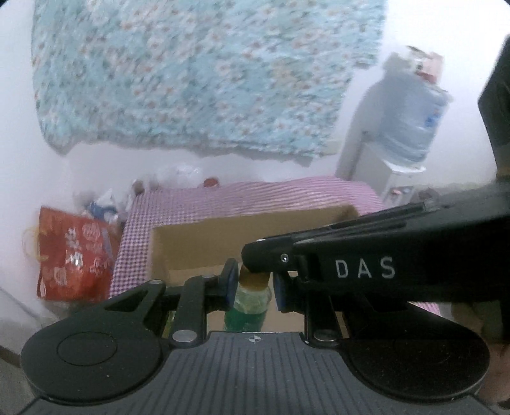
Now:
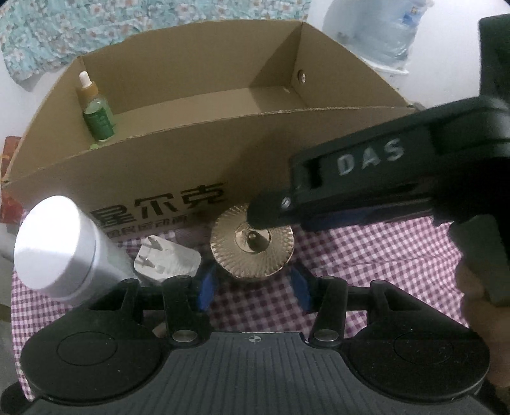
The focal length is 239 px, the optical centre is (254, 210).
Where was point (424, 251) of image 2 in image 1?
hidden
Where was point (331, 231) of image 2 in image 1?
hidden
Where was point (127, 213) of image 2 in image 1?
hidden
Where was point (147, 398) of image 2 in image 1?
on the gripper
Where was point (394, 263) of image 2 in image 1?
hidden
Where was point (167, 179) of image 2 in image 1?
hidden
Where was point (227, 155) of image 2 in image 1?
hidden
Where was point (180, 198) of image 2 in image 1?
hidden
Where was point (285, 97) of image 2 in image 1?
hidden
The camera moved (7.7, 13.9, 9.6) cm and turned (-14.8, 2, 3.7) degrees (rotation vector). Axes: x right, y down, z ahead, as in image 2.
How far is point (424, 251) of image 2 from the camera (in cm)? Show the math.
Match in image 1: hidden, so can't triangulate
Estimated depth ≈ 19.9 cm
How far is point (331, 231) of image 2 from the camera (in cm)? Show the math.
Match in image 1: hidden, so can't triangulate
Estimated depth ≈ 20.6 cm
